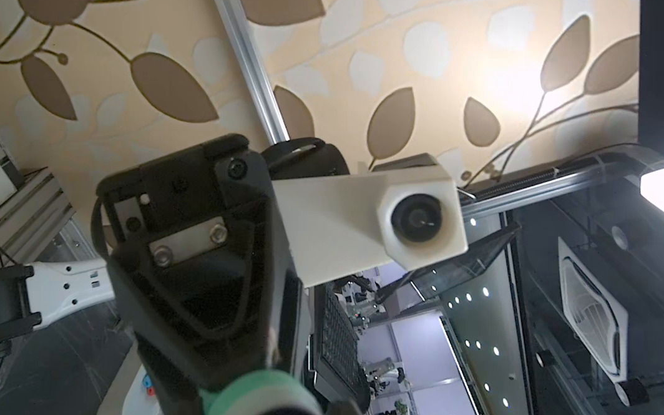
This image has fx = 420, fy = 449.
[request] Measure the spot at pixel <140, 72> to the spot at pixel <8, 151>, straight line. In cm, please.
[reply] 25.5 cm.
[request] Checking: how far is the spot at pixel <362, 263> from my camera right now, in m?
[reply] 0.211 m.
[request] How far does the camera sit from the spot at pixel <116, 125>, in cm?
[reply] 62.8 cm.
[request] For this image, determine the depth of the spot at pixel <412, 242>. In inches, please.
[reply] 8.0 in.
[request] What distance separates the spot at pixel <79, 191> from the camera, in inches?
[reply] 26.7 in.
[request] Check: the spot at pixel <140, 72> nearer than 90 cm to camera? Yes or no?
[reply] Yes.
